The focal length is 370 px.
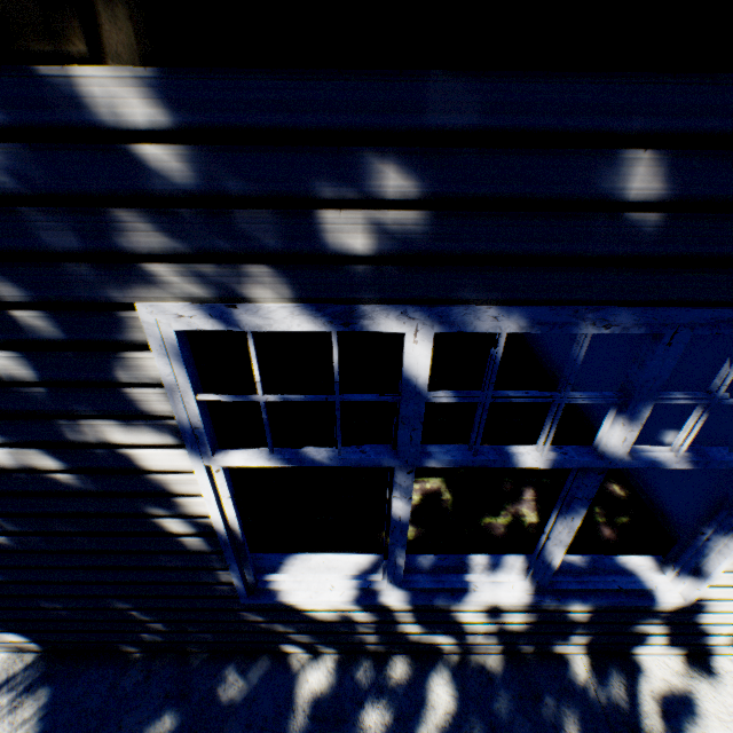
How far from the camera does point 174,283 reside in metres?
1.22

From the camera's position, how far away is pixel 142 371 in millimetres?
1414

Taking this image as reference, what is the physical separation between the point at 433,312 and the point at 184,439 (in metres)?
1.18

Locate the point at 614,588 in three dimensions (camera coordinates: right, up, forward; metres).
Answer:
(1.60, -1.43, 2.37)

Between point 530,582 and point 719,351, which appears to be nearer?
point 530,582

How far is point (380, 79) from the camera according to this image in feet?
3.06

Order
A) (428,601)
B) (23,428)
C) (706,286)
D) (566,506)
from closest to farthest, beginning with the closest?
(706,286) → (23,428) → (566,506) → (428,601)

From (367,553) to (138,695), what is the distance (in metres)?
1.92

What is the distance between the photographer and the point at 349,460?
167cm

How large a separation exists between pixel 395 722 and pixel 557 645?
129 centimetres

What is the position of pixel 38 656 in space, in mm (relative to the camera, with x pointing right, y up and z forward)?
(-2485, -2199, 2775)

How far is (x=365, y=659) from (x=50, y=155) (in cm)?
343

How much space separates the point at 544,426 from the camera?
197 inches

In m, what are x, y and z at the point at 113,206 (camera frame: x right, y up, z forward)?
(-0.76, 0.48, 1.10)

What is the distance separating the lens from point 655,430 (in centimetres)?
386

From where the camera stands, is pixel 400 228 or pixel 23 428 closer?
pixel 400 228

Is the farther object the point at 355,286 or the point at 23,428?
the point at 23,428

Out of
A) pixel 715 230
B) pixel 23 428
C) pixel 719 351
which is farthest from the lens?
pixel 719 351

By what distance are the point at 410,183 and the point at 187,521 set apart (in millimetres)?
1919

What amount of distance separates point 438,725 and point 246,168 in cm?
341

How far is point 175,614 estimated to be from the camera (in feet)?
8.10

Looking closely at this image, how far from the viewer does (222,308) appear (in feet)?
4.13

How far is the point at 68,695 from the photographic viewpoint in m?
2.59
